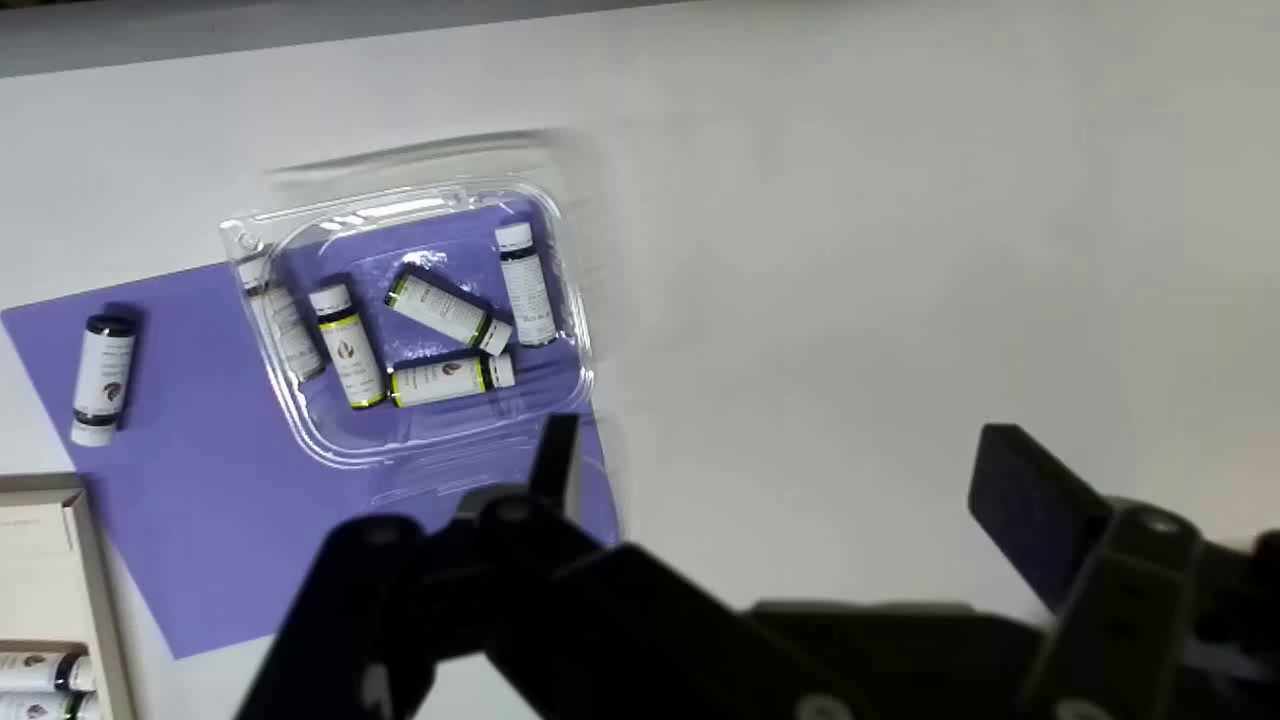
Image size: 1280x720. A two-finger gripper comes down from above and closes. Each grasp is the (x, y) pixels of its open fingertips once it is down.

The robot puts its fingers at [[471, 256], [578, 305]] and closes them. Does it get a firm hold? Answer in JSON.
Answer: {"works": true}

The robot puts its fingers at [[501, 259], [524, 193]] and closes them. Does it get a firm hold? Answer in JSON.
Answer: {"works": false, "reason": "finger_hits_object"}

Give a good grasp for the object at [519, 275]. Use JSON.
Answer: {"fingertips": [[491, 289], [558, 275]]}

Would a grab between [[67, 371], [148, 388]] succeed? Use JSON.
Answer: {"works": true}

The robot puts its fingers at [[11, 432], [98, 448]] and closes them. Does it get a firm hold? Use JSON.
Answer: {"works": false, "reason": "slips"}

